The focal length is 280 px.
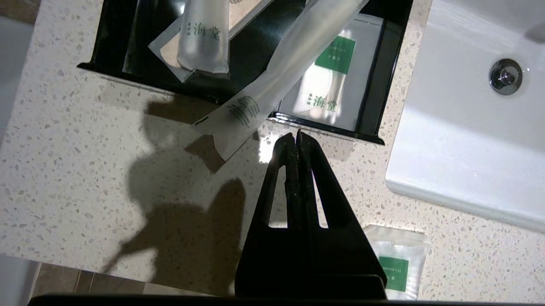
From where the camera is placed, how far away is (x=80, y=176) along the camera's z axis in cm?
22.5

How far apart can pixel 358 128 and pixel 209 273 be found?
180mm

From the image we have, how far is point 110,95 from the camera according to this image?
0.224 metres

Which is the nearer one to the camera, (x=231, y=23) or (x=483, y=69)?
(x=231, y=23)

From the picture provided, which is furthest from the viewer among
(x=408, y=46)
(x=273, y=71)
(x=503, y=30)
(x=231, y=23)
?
(x=503, y=30)

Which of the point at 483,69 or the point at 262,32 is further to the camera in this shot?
the point at 483,69

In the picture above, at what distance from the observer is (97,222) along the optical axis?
0.229m

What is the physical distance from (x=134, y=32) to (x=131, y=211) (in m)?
0.143

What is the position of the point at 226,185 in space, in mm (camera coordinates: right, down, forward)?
(-39, 25, 240)

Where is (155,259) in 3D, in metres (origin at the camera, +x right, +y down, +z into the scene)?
(-0.099, 0.088, 0.235)

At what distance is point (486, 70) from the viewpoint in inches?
16.71

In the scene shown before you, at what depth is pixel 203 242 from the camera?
0.786 feet

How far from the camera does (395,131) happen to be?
26.1 cm

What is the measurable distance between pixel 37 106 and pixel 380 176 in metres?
0.296

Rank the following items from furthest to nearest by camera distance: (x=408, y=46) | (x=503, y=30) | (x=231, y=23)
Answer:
(x=503, y=30) → (x=408, y=46) → (x=231, y=23)

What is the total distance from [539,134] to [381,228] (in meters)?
0.393

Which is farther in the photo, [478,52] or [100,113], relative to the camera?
[478,52]

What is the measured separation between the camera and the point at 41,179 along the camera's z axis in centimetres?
22.2

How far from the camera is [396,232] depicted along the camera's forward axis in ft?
0.845

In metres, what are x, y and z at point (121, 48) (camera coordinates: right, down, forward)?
(-0.112, -0.080, 0.205)

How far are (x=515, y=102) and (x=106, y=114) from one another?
0.565 metres

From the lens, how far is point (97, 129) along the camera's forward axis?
0.224 meters

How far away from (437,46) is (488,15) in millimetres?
72
